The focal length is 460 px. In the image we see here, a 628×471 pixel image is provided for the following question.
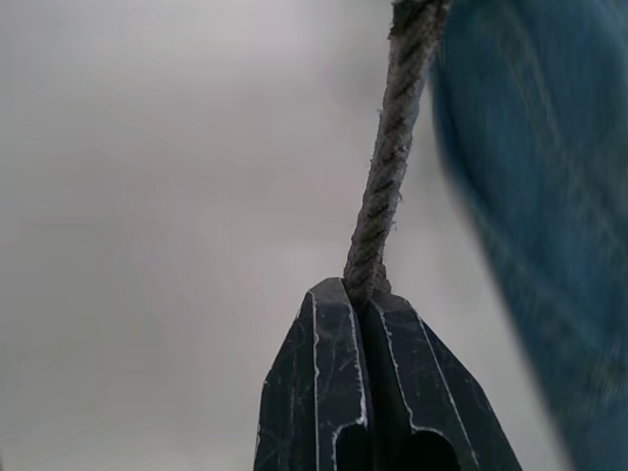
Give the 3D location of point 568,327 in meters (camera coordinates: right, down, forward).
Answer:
(0.097, 0.035, 0.171)

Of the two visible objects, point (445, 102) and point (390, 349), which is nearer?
point (390, 349)

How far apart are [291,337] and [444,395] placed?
0.025 metres

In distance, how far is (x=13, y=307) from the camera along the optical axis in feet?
0.462

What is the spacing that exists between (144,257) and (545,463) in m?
0.161

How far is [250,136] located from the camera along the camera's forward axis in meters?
0.170

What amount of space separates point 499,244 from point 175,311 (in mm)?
124

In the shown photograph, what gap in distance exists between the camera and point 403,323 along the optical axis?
7.4 centimetres

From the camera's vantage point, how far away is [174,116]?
0.166 m

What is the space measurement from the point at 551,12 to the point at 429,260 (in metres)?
0.109

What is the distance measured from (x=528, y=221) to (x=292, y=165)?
0.308 feet

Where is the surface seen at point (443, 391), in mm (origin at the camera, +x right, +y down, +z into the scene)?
(18, 21, 63)

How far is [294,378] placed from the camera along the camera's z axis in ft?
0.214

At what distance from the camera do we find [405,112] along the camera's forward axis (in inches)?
2.83

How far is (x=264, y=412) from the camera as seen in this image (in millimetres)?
63

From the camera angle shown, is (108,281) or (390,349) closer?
(390,349)

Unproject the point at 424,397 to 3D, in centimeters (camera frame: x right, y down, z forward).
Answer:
(1.5, 2.2, 6.1)

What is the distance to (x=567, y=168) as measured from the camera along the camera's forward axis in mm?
176

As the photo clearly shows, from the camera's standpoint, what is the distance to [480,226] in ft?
0.597

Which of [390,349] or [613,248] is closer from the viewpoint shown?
[390,349]

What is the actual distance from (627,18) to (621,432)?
6.54 inches
